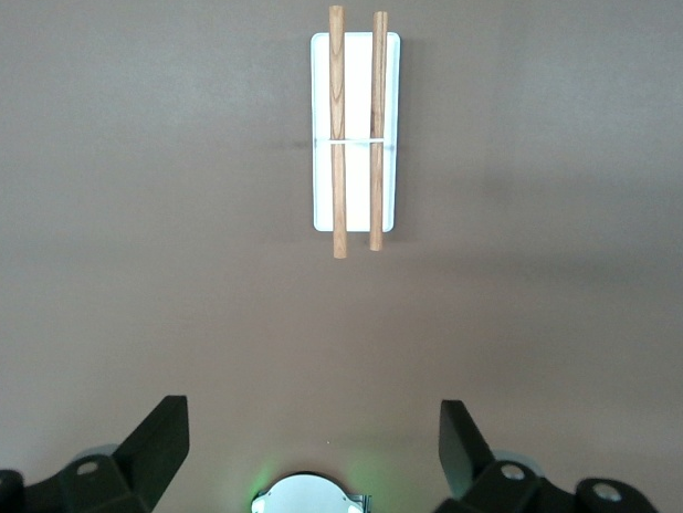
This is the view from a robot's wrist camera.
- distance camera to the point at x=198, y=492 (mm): 723
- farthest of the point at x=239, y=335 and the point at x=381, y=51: point at x=239, y=335
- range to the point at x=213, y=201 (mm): 579
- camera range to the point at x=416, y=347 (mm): 628
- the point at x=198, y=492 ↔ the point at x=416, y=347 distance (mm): 457
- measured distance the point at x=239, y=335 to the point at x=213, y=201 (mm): 200
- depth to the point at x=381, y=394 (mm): 653
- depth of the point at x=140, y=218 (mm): 590
